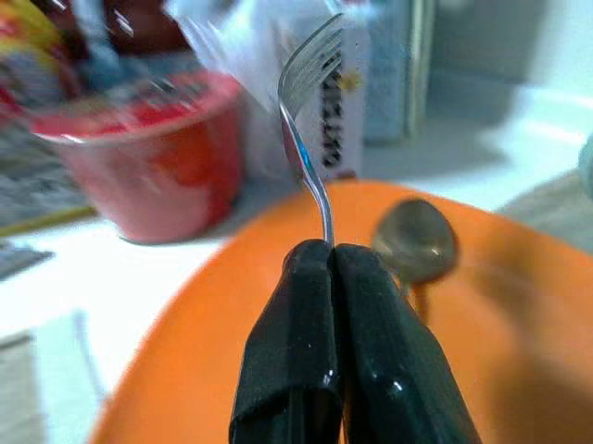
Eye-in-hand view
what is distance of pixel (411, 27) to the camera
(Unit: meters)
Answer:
0.270
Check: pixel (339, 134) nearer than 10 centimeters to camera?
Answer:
No
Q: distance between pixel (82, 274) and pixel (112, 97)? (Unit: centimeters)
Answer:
11.7
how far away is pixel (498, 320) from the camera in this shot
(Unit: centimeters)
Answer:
16.0
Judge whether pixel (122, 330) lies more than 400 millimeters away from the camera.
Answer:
No
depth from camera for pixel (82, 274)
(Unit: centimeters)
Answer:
23.6
